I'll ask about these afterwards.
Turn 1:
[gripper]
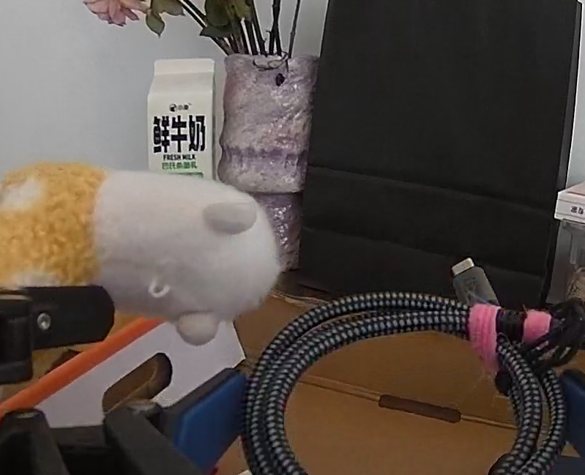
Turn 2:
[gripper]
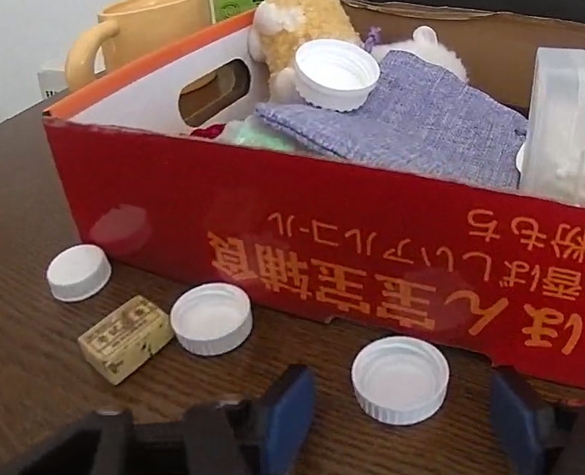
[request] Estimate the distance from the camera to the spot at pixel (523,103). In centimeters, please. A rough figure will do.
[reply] 33
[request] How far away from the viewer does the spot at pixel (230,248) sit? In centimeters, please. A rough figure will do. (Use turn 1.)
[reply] 18
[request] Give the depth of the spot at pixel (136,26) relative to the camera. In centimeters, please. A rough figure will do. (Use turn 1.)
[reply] 81
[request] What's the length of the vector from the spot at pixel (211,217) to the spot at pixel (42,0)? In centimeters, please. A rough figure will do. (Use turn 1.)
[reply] 103
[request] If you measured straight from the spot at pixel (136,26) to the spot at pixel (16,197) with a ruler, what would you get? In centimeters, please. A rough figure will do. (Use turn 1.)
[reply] 73
